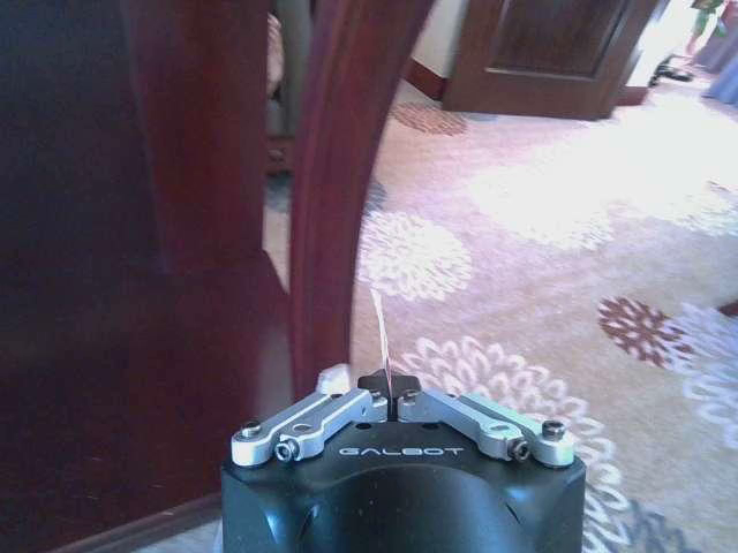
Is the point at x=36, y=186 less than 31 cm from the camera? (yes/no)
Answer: no
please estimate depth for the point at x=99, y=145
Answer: 62.4 cm
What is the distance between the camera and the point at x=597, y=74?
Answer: 189.3 cm
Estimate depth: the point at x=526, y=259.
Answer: 113.7 cm
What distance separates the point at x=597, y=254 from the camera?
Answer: 120.9 cm
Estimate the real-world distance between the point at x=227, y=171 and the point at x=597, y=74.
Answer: 182.1 cm
